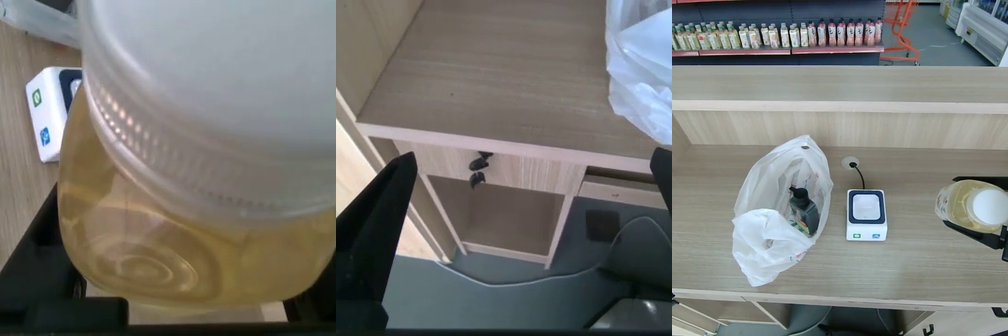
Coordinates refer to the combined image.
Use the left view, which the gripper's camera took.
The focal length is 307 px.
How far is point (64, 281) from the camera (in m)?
0.072
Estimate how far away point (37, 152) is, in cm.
35.4
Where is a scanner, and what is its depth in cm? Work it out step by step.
Location: (52, 111)
Edge pixels: (37, 144), (58, 67)
Span in pixels = √((58 − 37)² + (144 − 67)²) = 80 px
True span ≈ 8.9 cm
Distance = focal length × true span ÷ span in pixels = 307 × 8.9 ÷ 80 = 34.2 cm
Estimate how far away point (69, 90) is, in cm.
33.0
